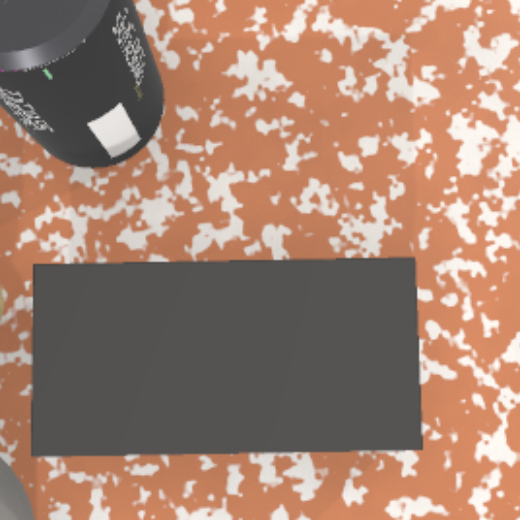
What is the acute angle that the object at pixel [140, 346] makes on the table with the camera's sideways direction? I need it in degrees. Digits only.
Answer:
1
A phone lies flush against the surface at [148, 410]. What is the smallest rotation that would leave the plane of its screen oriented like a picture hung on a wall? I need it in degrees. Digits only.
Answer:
90
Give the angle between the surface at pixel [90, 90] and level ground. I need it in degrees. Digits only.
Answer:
90
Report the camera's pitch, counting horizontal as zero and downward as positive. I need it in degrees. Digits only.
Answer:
82
